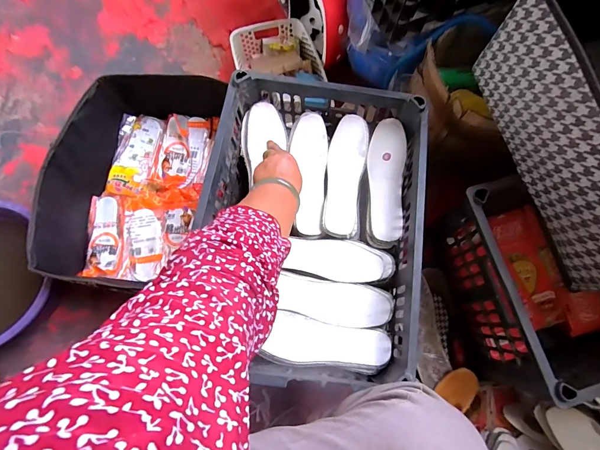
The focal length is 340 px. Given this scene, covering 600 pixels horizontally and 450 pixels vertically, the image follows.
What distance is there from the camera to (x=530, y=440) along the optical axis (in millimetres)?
633

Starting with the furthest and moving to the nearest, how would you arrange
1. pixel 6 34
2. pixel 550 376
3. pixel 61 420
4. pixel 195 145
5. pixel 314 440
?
1. pixel 6 34
2. pixel 195 145
3. pixel 550 376
4. pixel 314 440
5. pixel 61 420

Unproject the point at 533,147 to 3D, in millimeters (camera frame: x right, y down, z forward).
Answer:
(343, -114, 462)

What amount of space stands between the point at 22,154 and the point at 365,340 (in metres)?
0.909

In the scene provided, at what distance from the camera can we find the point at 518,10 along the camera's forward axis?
1.403ft

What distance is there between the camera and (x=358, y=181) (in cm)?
60.9

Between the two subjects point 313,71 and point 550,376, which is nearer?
point 550,376

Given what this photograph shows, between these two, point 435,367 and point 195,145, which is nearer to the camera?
point 435,367

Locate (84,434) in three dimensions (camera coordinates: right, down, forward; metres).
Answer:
(-0.074, 0.073, 0.126)

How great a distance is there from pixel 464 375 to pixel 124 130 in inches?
35.45

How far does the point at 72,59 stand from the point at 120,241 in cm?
57.3

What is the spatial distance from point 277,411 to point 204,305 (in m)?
0.566

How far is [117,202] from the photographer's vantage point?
0.772 metres

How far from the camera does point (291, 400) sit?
703 millimetres

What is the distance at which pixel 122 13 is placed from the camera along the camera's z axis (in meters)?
1.001

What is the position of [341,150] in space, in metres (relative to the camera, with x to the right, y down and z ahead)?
(0.080, -0.140, 0.626)

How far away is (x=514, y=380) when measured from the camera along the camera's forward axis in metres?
0.653

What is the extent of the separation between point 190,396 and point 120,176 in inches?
28.89

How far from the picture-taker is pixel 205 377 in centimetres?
18.2

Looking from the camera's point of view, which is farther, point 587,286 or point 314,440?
point 587,286

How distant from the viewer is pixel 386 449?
26.8 cm

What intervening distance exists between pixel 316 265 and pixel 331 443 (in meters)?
0.310

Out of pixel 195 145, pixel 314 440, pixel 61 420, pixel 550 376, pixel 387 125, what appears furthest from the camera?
pixel 195 145
